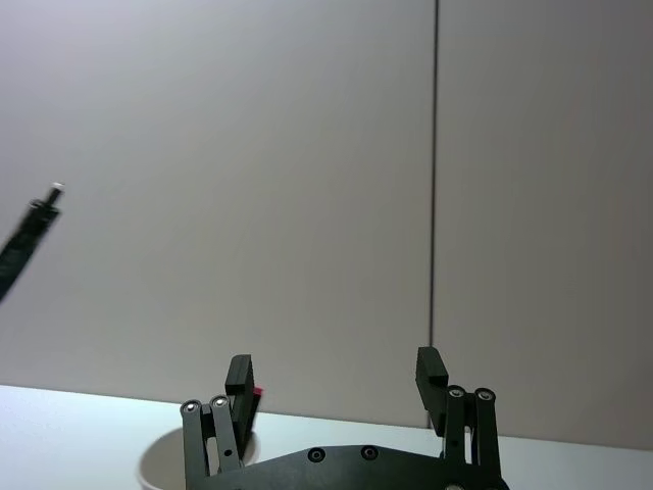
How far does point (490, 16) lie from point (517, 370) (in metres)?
0.410

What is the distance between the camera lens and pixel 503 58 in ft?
1.452

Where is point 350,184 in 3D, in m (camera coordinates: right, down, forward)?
(0.033, -0.076, 0.502)

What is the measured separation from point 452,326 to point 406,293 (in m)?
0.069

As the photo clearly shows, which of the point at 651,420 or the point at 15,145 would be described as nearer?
the point at 651,420

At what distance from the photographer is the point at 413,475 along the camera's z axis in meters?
0.095

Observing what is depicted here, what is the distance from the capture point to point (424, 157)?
0.478m

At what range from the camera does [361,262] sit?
0.512 metres

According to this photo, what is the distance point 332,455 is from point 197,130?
509 mm

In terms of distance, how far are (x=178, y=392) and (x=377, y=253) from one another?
0.361m

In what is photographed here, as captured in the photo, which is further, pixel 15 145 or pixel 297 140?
pixel 15 145

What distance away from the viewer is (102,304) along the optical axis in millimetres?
601

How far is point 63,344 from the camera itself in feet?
2.038

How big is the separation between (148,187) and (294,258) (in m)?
0.231

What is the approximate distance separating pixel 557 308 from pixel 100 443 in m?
0.577

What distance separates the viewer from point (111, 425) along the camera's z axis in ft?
1.753

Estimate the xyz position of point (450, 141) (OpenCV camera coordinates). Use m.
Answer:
(0.148, -0.122, 0.468)

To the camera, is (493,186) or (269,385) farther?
(269,385)

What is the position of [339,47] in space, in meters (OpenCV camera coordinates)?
(0.019, -0.239, 0.482)

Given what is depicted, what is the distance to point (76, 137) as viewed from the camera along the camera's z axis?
0.567 metres

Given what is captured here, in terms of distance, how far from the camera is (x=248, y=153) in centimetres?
52.4
